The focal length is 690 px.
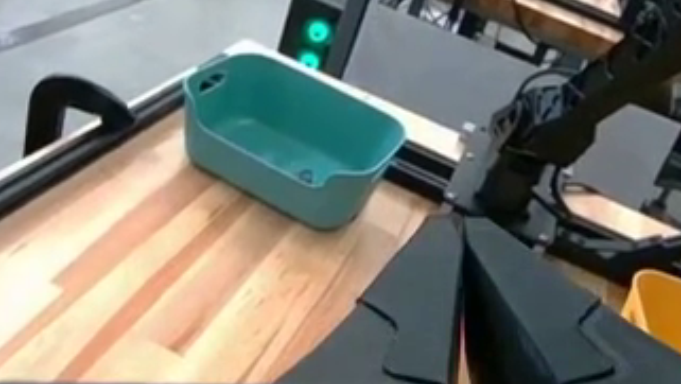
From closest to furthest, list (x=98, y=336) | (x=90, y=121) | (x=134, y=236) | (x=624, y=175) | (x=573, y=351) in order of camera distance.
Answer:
(x=573, y=351) < (x=98, y=336) < (x=134, y=236) < (x=90, y=121) < (x=624, y=175)

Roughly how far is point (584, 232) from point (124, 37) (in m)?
2.40

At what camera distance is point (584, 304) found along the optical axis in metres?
0.07

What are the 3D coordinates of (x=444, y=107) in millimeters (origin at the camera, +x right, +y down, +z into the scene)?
(269, -219, 1742)

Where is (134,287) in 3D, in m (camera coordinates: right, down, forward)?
(-0.154, 0.071, 0.544)

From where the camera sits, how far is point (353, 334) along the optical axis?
6.8 cm

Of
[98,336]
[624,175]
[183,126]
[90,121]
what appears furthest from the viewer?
[624,175]

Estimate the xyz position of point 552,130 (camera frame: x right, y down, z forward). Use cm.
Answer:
(21.0, -6.1, 66.1)

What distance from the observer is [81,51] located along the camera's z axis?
8.472 ft

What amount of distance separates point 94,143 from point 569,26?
1.27 metres

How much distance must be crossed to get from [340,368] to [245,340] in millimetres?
483

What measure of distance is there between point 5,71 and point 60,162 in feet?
6.45

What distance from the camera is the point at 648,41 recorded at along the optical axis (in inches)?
20.70

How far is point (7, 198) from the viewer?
56.5 cm

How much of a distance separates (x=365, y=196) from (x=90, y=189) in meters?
0.24

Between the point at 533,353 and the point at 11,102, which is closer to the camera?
the point at 533,353

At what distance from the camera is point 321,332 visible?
0.56 metres

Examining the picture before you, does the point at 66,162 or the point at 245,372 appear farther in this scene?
the point at 66,162

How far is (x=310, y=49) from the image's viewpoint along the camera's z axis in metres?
2.33

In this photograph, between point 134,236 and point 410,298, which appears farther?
point 134,236

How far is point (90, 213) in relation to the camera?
59.5 centimetres

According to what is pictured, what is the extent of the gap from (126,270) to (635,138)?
4.616ft

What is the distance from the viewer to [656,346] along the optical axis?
2.49 inches
